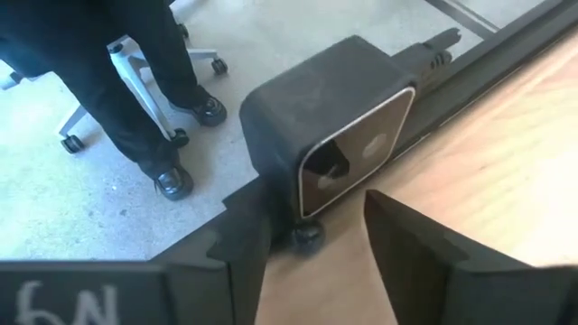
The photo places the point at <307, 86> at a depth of 7.4cm.
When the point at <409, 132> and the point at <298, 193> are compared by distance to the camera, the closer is the point at <298, 193>.
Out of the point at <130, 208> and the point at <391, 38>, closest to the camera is the point at <130, 208>.
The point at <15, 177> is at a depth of 96.4cm.
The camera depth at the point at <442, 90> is 14.5cm.
